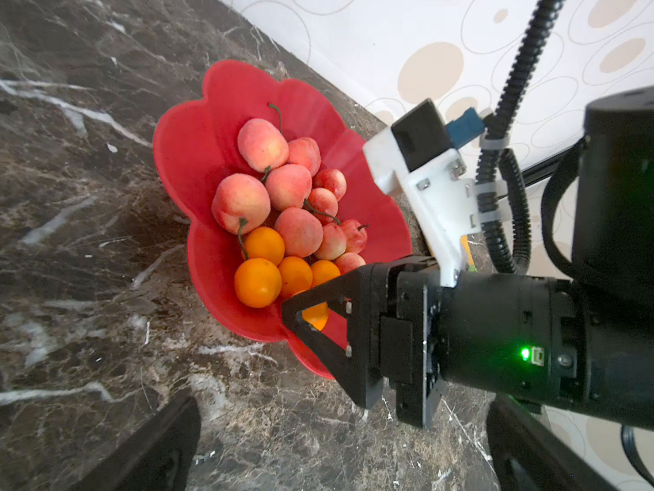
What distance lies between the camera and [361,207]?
0.340 metres

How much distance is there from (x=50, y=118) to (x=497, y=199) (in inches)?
10.25

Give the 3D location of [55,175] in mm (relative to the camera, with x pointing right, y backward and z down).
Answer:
(-160, -184, -39)

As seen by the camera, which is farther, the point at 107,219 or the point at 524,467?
the point at 107,219

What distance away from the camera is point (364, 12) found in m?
0.381

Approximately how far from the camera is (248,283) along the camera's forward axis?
0.202 metres

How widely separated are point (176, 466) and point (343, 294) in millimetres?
93

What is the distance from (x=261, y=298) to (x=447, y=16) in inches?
16.94

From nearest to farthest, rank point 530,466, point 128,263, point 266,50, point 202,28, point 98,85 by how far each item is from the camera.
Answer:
1. point 530,466
2. point 128,263
3. point 98,85
4. point 202,28
5. point 266,50

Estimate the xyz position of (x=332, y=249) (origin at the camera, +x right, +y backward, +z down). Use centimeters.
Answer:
(0.5, -27.4, 0.4)

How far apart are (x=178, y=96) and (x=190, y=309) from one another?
17.0 centimetres

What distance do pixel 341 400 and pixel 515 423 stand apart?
0.208 m

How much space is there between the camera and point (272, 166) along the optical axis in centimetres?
26.0

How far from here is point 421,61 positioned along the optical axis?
1.466 feet

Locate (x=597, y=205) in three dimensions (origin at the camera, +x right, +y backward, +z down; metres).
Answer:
(0.092, -0.096, -0.013)

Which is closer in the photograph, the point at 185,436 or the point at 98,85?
the point at 185,436

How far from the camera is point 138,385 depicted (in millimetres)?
176

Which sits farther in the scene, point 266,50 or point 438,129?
point 266,50

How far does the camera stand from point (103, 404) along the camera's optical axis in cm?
16.4

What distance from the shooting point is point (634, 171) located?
85 millimetres

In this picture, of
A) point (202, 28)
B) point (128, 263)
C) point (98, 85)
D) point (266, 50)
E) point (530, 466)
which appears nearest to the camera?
point (530, 466)

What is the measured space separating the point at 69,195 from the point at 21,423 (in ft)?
0.371

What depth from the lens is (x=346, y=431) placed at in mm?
257
